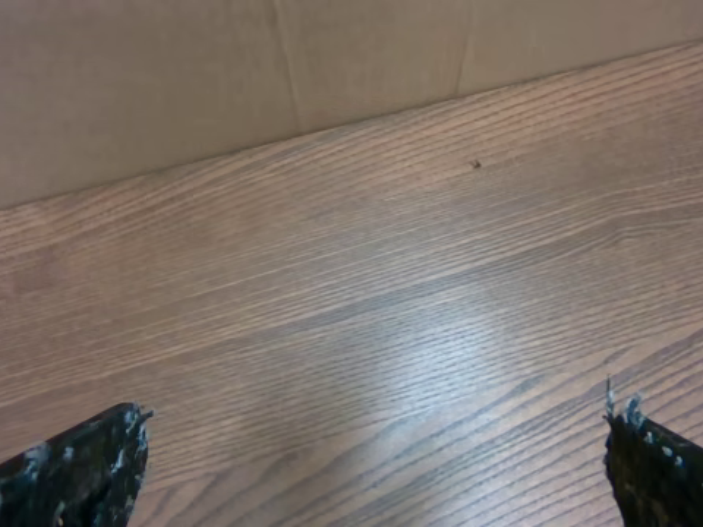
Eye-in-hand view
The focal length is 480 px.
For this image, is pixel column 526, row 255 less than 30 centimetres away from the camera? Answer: nope
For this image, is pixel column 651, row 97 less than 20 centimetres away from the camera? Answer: nope
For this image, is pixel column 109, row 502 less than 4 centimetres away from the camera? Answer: nope
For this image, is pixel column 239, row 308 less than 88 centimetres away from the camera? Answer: yep
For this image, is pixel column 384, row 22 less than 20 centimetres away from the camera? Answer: nope
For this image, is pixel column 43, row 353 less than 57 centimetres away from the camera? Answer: yep
